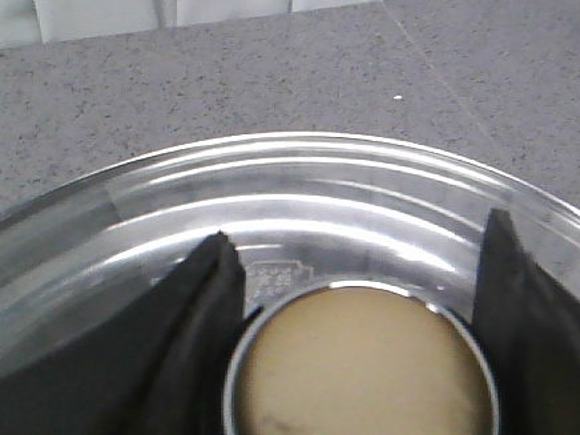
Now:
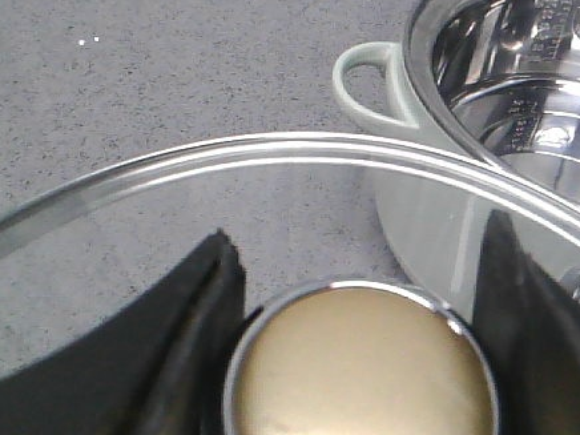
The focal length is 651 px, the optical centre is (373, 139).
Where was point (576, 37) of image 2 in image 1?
hidden
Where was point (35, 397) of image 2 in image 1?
on the gripper
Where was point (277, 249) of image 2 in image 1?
out of view
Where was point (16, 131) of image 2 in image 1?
out of view
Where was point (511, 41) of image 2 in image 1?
hidden
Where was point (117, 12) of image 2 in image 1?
out of view
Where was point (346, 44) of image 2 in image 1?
out of view
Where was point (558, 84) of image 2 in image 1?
hidden
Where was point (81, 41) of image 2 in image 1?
out of view
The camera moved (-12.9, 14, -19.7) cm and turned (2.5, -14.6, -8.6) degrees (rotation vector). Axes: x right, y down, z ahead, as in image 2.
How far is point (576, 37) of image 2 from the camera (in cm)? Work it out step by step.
In image 1: hidden, so can't triangulate
Estimated depth ≈ 43.6 cm
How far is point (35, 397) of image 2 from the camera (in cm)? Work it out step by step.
In image 1: it moves with the camera, so can't triangulate
Estimated depth ≈ 6.8 cm
